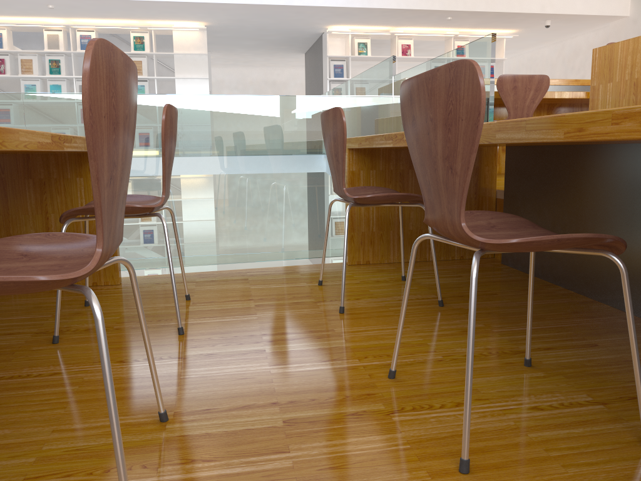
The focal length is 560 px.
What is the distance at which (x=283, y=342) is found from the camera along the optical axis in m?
1.61

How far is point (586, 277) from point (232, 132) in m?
1.58

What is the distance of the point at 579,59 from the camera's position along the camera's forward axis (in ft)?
29.5

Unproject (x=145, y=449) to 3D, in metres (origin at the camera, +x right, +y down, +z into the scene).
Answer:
(-0.33, 0.39, 1.04)

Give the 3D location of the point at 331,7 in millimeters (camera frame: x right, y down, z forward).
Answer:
(139, -2947, 7035)

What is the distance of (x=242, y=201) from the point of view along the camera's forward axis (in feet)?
8.40

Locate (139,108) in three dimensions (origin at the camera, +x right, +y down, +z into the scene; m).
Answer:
(-0.78, -0.57, 2.39)

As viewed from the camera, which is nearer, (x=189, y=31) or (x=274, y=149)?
(x=274, y=149)

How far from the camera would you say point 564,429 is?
109cm

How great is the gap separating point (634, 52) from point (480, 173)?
0.84 m

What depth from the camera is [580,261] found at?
6.83 ft

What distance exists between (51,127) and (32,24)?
618 cm

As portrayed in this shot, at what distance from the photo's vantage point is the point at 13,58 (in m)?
7.66

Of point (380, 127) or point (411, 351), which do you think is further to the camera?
point (380, 127)

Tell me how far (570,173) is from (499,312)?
2.14 ft

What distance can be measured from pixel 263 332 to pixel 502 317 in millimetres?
781

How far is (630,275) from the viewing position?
1.83 m

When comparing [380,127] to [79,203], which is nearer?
[79,203]

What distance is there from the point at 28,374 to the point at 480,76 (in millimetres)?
1272

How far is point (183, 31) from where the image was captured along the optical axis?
7826 mm

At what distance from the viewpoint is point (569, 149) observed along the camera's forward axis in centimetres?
212

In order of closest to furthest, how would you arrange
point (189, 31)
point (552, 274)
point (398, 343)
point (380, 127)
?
point (398, 343), point (552, 274), point (380, 127), point (189, 31)

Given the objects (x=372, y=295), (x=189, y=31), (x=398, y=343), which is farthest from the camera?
(x=189, y=31)
